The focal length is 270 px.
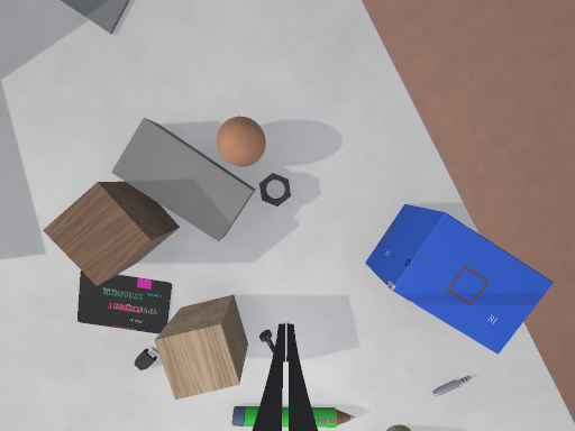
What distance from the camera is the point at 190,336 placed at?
20.6 centimetres

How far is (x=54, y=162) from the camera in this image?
239mm

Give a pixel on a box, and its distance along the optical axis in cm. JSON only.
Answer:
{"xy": [457, 275], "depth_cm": 19.1}

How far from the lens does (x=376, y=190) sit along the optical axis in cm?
24.6

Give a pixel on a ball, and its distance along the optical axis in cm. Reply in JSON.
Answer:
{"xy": [240, 141], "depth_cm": 20.0}

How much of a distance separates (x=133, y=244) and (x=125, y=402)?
7.63 inches

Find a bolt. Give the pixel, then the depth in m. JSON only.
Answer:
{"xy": [267, 337], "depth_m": 0.252}

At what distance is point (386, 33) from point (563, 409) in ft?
3.74

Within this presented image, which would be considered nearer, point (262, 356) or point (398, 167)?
point (398, 167)

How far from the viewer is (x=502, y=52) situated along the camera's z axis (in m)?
1.01

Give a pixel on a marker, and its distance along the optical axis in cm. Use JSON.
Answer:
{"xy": [320, 413], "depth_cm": 26.4}

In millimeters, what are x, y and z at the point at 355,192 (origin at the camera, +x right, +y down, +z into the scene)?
(63, -21, 246)

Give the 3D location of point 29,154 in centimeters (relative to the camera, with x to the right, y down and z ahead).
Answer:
(-22.9, -5.4, 23.8)

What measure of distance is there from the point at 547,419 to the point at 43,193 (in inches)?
21.63

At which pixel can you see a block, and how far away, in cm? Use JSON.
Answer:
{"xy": [203, 347], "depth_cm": 20.8}

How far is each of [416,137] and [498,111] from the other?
3.666 ft

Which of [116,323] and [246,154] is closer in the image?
[246,154]

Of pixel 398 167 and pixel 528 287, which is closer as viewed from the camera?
pixel 528 287

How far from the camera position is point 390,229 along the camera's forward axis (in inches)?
9.66

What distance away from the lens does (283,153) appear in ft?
0.79

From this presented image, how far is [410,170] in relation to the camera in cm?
24.4

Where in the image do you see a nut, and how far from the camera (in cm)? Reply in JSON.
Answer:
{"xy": [270, 200], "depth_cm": 23.2}

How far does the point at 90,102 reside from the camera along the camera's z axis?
0.762 feet
